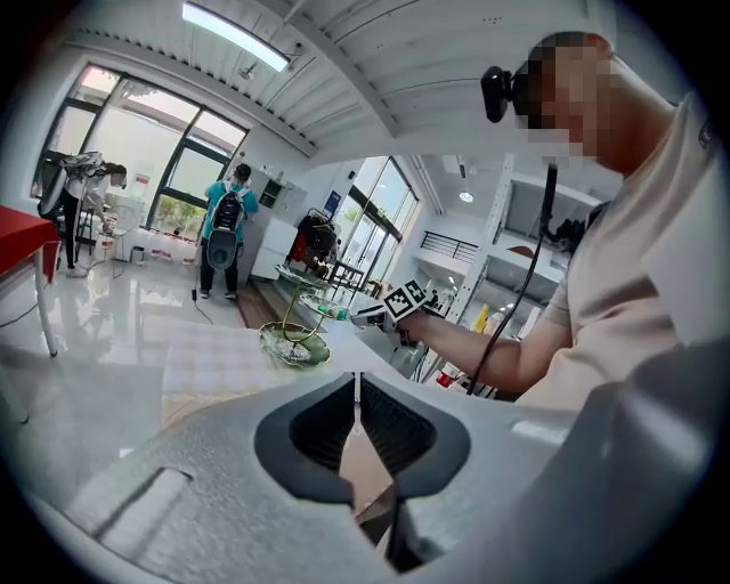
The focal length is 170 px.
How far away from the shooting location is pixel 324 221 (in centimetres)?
313.6

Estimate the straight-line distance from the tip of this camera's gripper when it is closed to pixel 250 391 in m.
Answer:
0.388

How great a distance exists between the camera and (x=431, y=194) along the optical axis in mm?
5340

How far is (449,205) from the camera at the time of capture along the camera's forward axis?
19.714 feet

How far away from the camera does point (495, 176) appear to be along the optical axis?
3503 millimetres

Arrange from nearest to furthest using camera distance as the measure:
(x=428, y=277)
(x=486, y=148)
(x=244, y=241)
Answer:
(x=486, y=148) → (x=244, y=241) → (x=428, y=277)

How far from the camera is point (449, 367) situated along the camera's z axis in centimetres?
86.8

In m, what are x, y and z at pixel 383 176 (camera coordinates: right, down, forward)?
(0.672, -3.345, 4.532)

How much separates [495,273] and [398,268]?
5.404 m

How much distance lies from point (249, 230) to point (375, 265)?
13.736 ft

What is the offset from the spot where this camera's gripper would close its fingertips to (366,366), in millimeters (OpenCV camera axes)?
(16, 267, 570)

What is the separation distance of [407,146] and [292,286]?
280.9cm

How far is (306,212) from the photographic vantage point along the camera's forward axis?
126.36 inches

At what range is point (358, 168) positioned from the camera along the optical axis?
11.903 ft

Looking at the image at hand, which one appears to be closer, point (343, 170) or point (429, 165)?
point (343, 170)

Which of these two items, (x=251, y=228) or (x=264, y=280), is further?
(x=264, y=280)

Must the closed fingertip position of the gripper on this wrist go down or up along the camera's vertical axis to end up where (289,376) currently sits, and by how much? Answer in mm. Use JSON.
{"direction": "down", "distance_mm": 196}

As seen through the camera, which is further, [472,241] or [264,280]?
[472,241]

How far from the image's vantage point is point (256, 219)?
2400 millimetres

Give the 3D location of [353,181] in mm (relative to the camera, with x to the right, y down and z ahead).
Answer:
(-187, -2543, 3684)

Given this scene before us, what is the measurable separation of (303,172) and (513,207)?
11.025 ft

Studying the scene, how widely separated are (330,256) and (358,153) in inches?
84.92

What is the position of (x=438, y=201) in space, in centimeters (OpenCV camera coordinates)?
(279.3, -318.7, 552.3)

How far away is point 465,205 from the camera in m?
5.569

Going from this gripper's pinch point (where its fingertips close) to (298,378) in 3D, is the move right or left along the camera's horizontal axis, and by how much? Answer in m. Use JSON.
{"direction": "left", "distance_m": 0.189}

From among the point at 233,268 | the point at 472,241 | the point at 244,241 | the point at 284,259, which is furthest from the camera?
the point at 472,241

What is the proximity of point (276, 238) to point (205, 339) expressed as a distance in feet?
8.688
